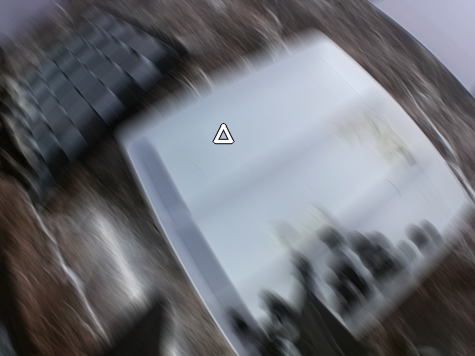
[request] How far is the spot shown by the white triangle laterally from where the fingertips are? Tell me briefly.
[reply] Something like 0.9 cm left.
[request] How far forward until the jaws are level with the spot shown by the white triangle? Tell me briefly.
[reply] Still 19.9 cm.
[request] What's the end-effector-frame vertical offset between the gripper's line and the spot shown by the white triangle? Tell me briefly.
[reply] Jog 1.5 cm up.
